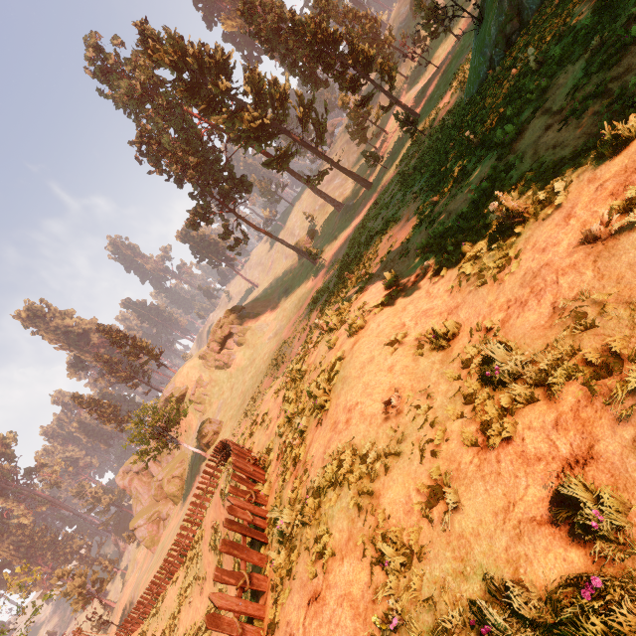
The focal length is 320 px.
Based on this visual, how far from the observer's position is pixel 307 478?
7172mm

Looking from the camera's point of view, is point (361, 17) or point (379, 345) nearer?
point (379, 345)

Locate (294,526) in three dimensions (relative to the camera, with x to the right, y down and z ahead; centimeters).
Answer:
(-49, 434, 662)

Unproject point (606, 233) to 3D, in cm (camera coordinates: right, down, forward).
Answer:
(415, -122, 457)

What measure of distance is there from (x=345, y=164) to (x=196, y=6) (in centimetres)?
4930

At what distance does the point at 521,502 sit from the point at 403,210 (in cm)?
1880

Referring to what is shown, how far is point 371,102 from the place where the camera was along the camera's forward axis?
215ft

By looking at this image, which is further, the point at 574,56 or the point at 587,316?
the point at 574,56

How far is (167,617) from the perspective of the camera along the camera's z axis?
20.1m

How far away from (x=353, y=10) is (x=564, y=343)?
6581cm

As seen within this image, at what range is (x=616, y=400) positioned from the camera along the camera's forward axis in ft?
10.9

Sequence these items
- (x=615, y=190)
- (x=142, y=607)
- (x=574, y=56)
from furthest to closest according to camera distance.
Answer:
1. (x=142, y=607)
2. (x=574, y=56)
3. (x=615, y=190)

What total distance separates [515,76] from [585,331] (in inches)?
552

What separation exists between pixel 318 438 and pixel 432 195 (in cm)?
1300

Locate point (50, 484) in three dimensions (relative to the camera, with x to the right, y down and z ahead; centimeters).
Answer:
(-6490, 4034, 7706)

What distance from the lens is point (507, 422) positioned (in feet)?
13.8

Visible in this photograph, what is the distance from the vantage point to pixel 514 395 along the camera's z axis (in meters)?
4.47

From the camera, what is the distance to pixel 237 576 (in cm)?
704

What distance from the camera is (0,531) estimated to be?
232ft

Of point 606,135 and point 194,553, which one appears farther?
point 194,553

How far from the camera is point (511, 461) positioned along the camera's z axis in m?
3.97

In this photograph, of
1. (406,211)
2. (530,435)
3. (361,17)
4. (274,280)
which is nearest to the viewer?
(530,435)

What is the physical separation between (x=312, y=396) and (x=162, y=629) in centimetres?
2174
